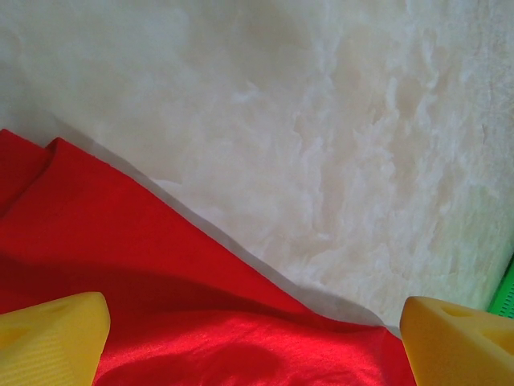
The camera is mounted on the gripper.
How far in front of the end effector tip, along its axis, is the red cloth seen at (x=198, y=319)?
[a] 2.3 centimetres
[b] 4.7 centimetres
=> b
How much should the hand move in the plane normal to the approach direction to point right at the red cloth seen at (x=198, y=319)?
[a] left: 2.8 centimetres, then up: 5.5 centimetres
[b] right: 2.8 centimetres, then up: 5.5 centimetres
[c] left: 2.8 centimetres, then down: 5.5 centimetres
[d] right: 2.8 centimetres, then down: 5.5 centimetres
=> c
